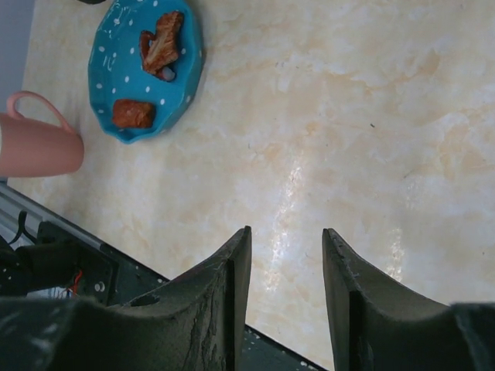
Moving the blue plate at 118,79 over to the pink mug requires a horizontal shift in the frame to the left.
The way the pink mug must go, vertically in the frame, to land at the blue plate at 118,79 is up.
